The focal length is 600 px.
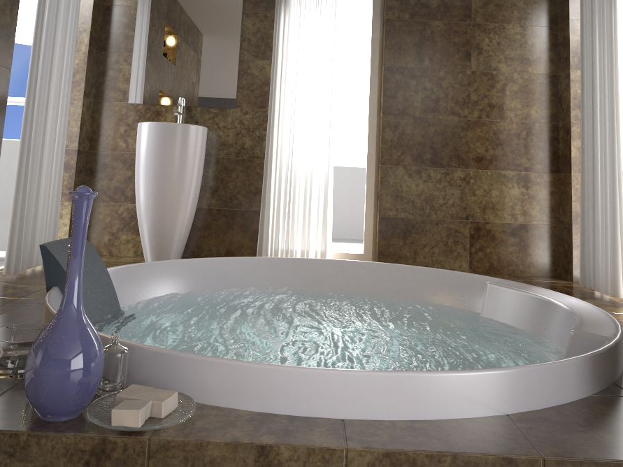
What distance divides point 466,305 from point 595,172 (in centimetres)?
159

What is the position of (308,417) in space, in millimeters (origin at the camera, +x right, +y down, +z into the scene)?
(-5, 337, 1252)

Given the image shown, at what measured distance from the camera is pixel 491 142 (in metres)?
4.26

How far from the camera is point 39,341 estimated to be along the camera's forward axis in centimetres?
116

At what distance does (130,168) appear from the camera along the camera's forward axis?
4283mm

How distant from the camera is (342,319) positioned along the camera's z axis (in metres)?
2.31

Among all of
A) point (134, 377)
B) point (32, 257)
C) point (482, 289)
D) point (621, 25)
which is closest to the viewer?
point (134, 377)

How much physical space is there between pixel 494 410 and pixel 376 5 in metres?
3.59

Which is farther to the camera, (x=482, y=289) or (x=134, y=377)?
(x=482, y=289)

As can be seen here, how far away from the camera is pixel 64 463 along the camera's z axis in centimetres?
113

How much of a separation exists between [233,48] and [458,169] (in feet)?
5.99

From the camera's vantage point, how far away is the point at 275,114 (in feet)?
13.9

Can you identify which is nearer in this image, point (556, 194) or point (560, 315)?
point (560, 315)

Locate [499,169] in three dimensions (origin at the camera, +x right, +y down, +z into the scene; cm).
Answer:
(133, -45, 428)

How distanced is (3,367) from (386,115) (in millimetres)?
3296

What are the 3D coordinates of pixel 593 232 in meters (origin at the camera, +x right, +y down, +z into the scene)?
(1.68, -0.01, 3.67)

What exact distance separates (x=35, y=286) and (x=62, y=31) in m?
1.50

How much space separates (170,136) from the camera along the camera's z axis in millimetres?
3823

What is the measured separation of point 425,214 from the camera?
4.31 meters

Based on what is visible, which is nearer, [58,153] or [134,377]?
[134,377]

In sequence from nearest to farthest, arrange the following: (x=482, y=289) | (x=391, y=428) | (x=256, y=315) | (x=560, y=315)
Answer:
(x=391, y=428), (x=560, y=315), (x=256, y=315), (x=482, y=289)

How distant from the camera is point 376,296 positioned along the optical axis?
2.79 m

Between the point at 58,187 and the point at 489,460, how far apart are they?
3229 mm
